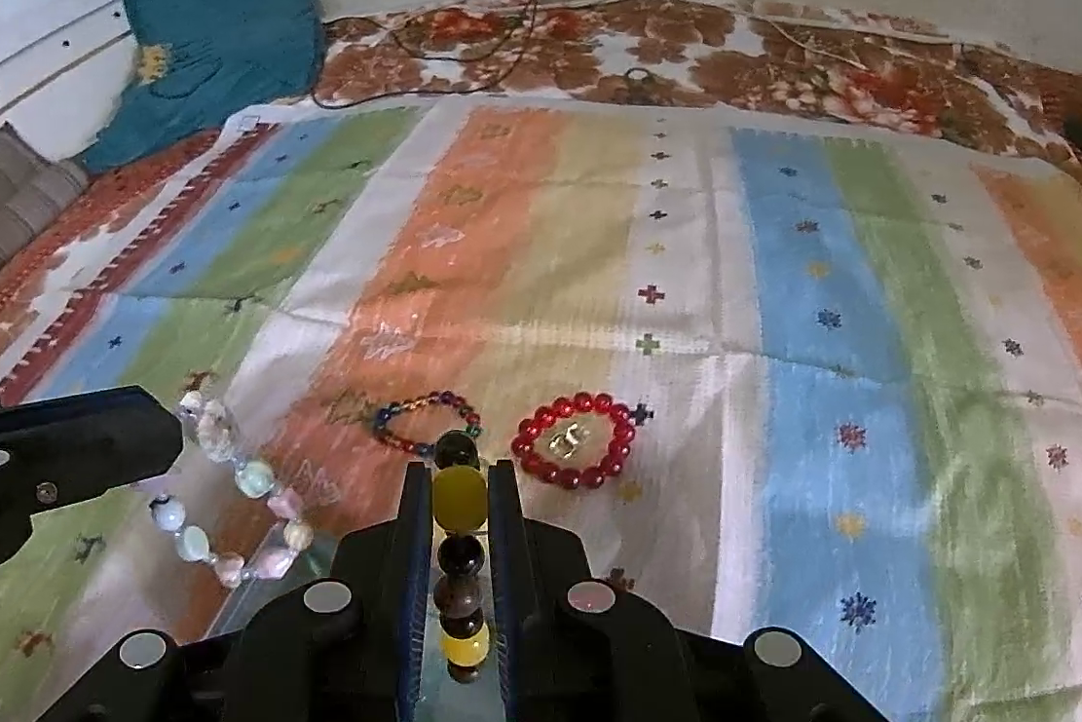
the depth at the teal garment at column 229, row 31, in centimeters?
Its depth is about 90.7 cm.
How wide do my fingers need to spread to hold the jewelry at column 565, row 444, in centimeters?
roughly 6.6 cm
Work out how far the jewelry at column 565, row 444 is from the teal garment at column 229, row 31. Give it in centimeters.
roughly 95.8 cm
